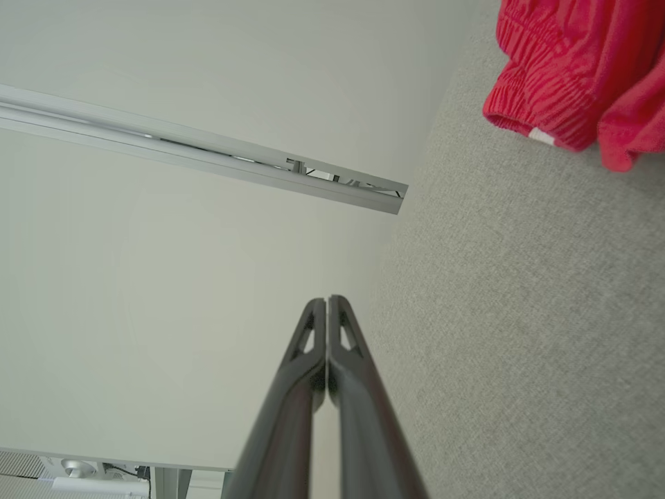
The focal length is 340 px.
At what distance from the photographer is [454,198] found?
0.899 feet

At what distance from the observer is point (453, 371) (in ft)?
0.718

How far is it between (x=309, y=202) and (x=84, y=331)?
602 millimetres

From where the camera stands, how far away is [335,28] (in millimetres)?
600

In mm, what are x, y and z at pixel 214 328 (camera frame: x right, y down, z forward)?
(-281, 186, 793)

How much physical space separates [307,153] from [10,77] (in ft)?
1.786

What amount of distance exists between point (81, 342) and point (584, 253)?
95.9 centimetres

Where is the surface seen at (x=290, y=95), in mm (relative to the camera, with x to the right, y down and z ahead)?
(-77, -277, 639)

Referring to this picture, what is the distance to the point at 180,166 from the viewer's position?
2.190 ft

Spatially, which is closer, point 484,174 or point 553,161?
point 553,161

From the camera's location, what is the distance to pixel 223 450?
94.0 centimetres

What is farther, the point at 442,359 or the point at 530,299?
the point at 442,359

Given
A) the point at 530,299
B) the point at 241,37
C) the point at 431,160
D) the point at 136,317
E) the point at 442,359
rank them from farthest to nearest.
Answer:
the point at 136,317, the point at 241,37, the point at 431,160, the point at 442,359, the point at 530,299

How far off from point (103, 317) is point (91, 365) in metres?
0.149

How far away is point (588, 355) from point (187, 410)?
0.965m

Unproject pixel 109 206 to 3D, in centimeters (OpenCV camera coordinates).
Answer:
(-44.4, -8.6, 67.6)

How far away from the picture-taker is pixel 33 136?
2.033 feet

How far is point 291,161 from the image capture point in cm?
68.2

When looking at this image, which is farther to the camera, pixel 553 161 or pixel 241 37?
pixel 241 37

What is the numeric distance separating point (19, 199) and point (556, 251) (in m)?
0.874

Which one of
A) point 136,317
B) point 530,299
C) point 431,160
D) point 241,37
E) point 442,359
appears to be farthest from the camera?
point 136,317

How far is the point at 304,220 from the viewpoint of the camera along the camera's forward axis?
2.384ft

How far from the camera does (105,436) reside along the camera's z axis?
0.881 metres
